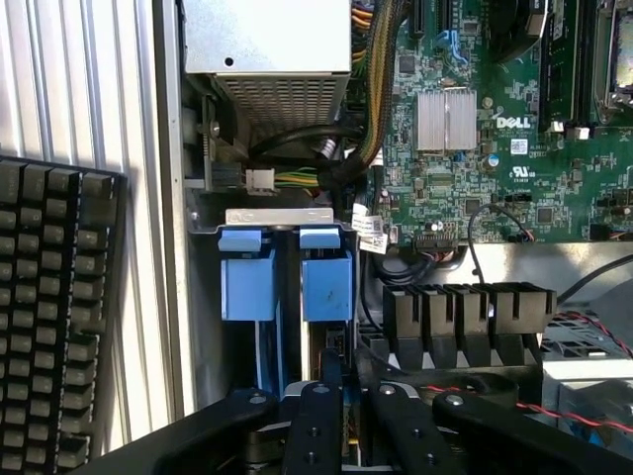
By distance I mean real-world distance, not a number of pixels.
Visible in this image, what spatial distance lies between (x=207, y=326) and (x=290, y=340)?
0.169 ft

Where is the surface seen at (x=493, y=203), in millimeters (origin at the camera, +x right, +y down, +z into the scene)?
(135, -29, 296)

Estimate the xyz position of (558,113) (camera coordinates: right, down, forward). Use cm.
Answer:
(17.6, -9.3, 27.9)

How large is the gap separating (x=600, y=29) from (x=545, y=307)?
0.218m

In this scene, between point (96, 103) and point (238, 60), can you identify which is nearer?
point (238, 60)

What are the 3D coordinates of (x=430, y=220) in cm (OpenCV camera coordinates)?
(8.9, -1.7, 30.3)

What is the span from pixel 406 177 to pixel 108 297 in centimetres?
25.2

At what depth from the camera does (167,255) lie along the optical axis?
14.9cm

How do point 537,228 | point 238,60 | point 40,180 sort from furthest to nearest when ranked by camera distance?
point 537,228 > point 40,180 > point 238,60

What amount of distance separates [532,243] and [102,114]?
365 millimetres

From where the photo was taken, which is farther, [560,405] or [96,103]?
[96,103]

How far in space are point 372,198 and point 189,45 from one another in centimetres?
14.2

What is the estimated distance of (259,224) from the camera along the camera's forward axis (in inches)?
6.37

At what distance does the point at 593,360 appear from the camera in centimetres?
23.4

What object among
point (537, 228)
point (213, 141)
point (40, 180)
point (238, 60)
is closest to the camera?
point (238, 60)

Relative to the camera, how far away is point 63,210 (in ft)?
0.919

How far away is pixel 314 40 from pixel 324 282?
9.5cm

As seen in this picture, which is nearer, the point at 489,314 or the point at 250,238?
the point at 250,238

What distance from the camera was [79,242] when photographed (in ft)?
0.925

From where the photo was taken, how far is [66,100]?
307mm

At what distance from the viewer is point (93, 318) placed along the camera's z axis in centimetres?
29.4

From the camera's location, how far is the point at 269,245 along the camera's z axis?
0.564 feet

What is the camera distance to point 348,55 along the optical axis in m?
0.146
